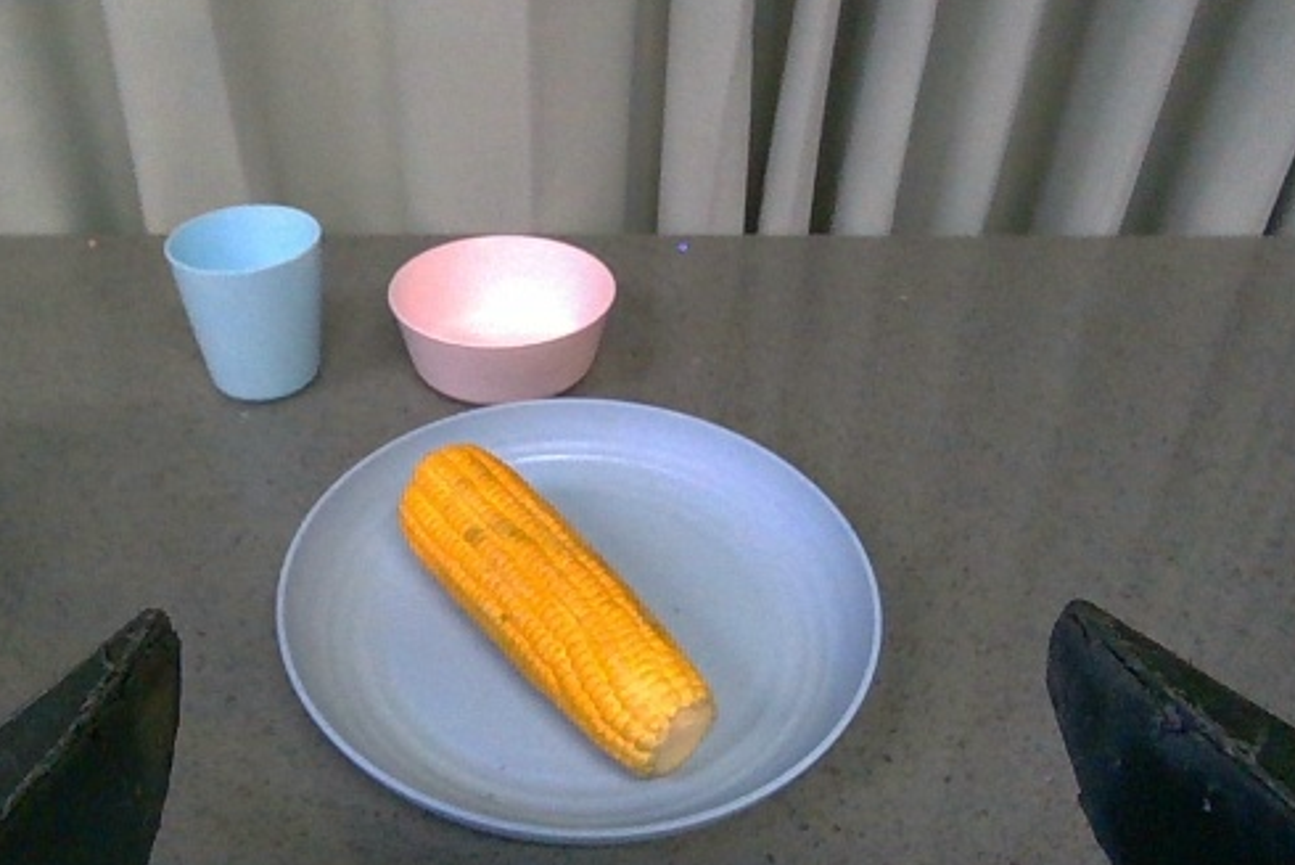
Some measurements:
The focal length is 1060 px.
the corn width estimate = 5 centimetres.
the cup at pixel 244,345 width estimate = 7 centimetres.
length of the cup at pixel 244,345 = 10 centimetres.
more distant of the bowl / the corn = The bowl.
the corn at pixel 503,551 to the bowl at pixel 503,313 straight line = 24 centimetres.
